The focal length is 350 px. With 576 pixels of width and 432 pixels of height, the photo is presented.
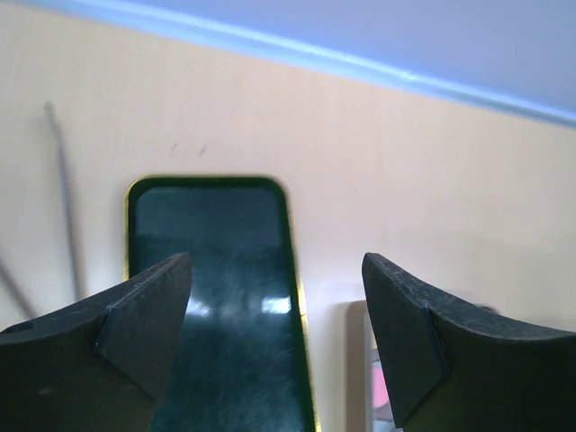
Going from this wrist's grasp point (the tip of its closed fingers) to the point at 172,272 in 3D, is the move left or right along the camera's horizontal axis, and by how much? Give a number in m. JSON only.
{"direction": "left", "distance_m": 0.037}

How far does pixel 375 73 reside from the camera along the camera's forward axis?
55.0cm

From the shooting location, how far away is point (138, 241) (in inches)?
14.79

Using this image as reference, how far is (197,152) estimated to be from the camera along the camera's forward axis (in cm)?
42.6

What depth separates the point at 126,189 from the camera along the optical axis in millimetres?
389

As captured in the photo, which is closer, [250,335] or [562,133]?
[250,335]

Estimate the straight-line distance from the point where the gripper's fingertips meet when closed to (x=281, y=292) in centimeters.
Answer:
26.7

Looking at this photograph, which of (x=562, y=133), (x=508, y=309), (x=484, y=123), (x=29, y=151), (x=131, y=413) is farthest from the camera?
(x=562, y=133)

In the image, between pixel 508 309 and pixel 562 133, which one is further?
pixel 562 133

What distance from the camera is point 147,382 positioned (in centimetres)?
10.4

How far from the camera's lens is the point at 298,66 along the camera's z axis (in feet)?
1.67

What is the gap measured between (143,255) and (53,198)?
10.9cm

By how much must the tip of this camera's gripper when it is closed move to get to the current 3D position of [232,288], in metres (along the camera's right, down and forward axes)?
(-0.059, 0.059, 0.243)

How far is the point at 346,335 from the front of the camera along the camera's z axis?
41.3 cm

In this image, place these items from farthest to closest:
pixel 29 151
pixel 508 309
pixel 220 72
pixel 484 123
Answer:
pixel 484 123 → pixel 508 309 → pixel 220 72 → pixel 29 151

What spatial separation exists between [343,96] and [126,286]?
0.48 m

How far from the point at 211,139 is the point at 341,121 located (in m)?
0.19

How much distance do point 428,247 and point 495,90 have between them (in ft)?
1.11

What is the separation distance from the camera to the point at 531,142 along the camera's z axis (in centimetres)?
62.3

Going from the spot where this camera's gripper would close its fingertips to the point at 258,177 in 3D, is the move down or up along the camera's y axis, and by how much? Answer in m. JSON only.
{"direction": "up", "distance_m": 0.070}

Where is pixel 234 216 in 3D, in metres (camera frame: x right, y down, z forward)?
(-0.066, -0.005, 0.416)

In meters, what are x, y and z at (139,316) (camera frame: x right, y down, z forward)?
(-0.043, 0.027, 0.099)

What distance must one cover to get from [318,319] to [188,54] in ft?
1.24

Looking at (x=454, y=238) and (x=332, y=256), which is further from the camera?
(x=454, y=238)

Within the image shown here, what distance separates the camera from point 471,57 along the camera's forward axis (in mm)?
536

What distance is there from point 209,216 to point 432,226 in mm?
313

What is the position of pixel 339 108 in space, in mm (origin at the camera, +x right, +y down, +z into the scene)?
(72, -164, 511)
